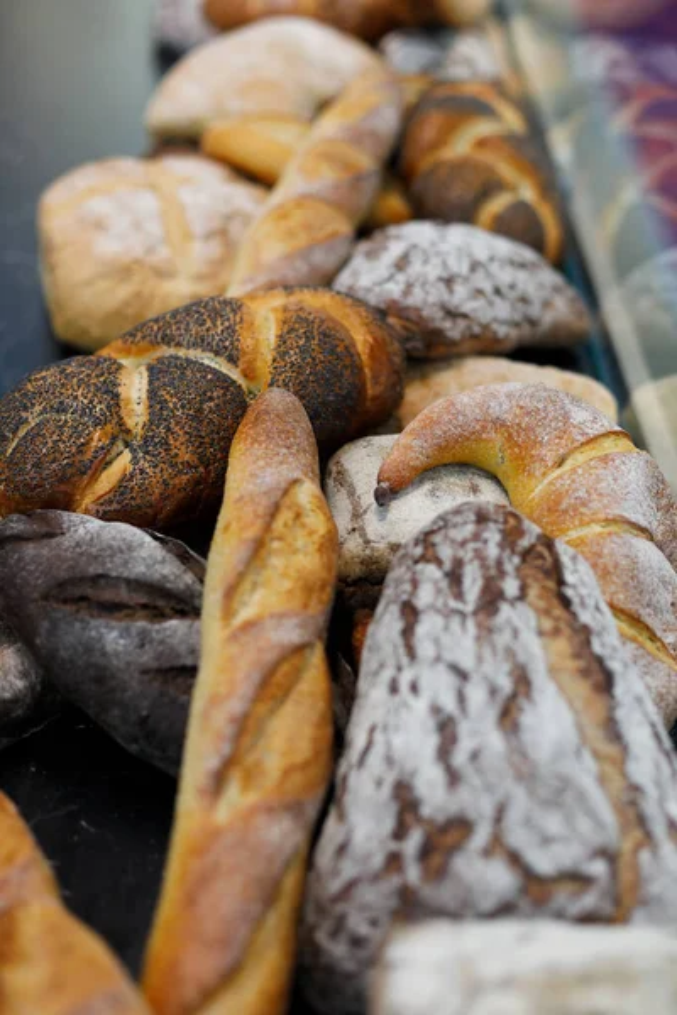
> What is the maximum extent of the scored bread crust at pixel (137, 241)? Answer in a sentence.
My estimate is 6.8 inches.
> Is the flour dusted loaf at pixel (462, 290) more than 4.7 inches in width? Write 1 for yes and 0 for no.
0
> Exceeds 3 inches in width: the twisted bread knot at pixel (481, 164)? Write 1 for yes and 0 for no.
1
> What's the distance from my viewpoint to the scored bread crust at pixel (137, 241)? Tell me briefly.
Close to 43.0 inches.
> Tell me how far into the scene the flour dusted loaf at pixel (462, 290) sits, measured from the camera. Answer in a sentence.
It's roughly 40.9 inches from the lens.
